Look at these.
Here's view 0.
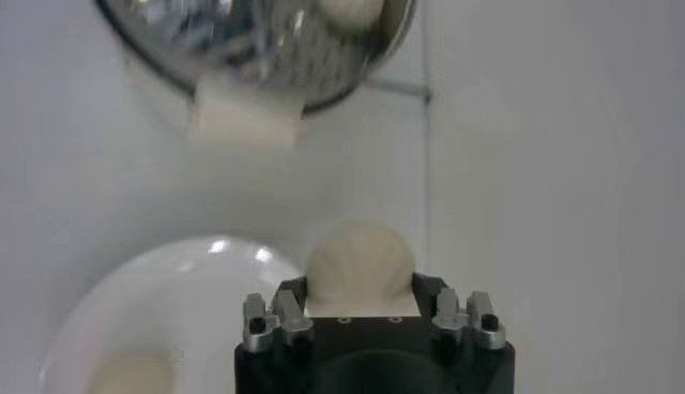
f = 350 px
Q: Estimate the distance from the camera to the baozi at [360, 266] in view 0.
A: 23.0 cm
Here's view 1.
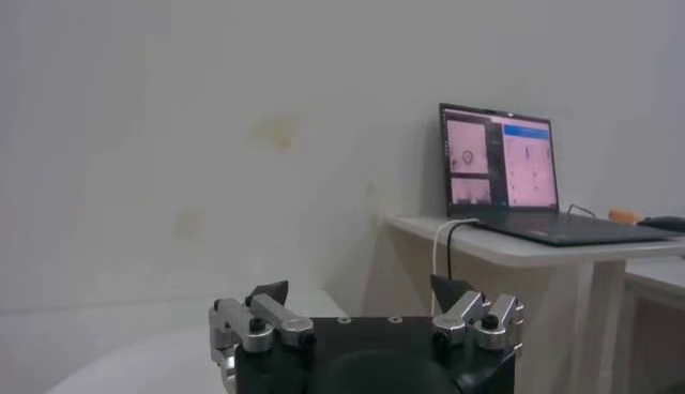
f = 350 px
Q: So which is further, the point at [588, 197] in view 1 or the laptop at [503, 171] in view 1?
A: the point at [588, 197] in view 1
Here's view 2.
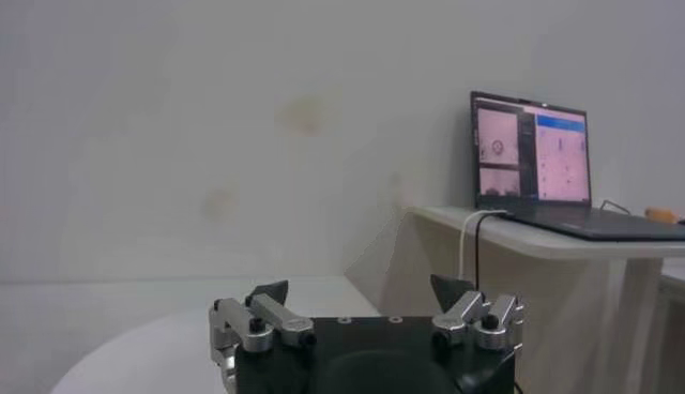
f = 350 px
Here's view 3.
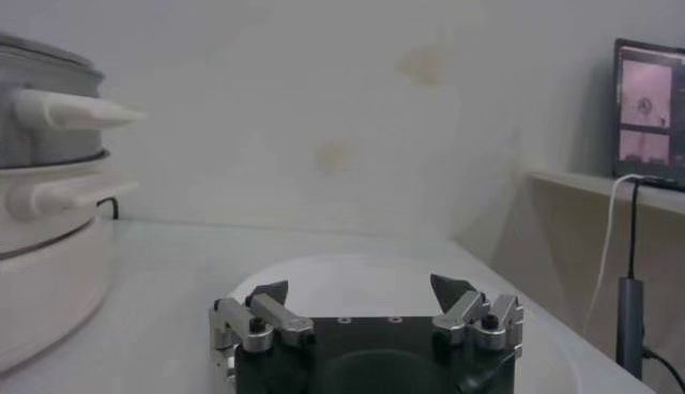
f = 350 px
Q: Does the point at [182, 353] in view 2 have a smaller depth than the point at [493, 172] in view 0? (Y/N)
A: Y
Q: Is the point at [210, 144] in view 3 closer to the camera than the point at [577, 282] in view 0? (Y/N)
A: N
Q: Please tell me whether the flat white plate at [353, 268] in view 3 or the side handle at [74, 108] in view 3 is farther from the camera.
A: the flat white plate
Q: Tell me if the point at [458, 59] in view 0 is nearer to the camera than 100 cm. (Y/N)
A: Y
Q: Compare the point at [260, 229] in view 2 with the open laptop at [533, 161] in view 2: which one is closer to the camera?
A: the point at [260, 229] in view 2
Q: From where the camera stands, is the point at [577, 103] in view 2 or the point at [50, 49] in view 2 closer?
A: the point at [50, 49] in view 2
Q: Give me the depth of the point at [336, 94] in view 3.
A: 63.1 cm
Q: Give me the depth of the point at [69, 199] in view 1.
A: 57.5 cm
